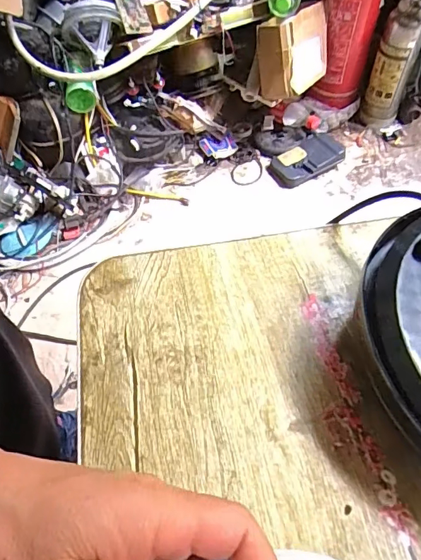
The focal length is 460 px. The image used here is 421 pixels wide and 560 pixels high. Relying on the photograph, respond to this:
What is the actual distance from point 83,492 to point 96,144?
101.2 centimetres

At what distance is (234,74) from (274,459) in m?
0.989

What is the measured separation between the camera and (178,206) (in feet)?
3.612

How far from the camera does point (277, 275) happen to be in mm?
398

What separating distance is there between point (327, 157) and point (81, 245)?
628 mm

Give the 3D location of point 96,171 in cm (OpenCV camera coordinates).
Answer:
(-27.4, -26.0, 106.8)

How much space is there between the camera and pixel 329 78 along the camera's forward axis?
3.817 feet

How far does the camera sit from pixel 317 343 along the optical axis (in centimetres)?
36.0

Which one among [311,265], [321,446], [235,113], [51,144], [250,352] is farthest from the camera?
[235,113]

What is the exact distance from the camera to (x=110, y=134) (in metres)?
1.092

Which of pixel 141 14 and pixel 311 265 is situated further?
pixel 141 14

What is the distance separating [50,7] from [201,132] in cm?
44.4

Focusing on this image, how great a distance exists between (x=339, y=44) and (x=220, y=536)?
46.36 inches

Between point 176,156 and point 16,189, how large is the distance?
1.288 feet

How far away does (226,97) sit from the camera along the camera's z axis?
1155mm

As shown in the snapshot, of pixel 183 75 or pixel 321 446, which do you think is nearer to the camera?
pixel 321 446

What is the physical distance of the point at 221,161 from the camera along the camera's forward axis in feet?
3.850

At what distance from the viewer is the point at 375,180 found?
3.767 ft

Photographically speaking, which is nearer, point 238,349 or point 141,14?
point 238,349

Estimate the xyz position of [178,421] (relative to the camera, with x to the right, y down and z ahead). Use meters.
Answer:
(-0.022, 0.097, 0.323)

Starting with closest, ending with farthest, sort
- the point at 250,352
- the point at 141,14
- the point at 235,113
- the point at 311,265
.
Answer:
the point at 250,352
the point at 311,265
the point at 141,14
the point at 235,113

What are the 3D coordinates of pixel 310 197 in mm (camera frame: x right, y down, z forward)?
(244, -204, 1128)

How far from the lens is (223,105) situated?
46.61 inches
